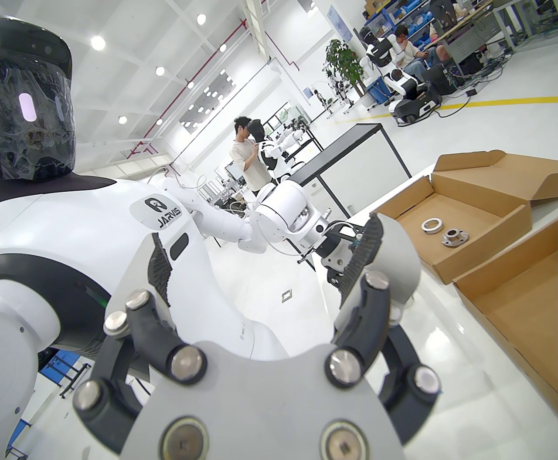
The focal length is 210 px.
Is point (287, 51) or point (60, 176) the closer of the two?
point (60, 176)

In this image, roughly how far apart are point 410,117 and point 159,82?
5.198m

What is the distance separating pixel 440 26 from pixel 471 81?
912 millimetres

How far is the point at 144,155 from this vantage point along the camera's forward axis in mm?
5900

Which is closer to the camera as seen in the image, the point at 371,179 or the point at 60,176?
the point at 60,176

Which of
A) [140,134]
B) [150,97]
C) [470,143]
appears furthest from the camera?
[140,134]

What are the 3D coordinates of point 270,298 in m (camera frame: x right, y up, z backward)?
(0.005, -0.795, -2.235)

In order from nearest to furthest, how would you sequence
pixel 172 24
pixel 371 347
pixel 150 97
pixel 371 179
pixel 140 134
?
pixel 371 347 → pixel 371 179 → pixel 172 24 → pixel 150 97 → pixel 140 134

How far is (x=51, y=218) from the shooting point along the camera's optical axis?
0.801ft

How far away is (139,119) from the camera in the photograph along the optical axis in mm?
5052

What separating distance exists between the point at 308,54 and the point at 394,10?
1904 mm

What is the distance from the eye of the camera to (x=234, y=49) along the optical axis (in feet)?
16.928

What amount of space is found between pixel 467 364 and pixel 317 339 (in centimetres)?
131.7

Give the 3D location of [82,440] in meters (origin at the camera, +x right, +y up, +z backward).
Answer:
(-2.189, -2.539, -2.162)

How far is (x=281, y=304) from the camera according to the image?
2.037 metres

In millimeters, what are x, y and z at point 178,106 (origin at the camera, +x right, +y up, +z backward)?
(-2523, 3217, -5689)

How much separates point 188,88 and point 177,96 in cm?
36.3

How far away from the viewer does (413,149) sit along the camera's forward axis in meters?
2.555

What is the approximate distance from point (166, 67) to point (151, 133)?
2045mm

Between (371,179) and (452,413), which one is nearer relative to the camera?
(452,413)

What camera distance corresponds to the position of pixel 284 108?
17.787 ft

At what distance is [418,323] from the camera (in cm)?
40.9

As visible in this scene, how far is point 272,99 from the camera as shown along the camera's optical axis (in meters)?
5.426
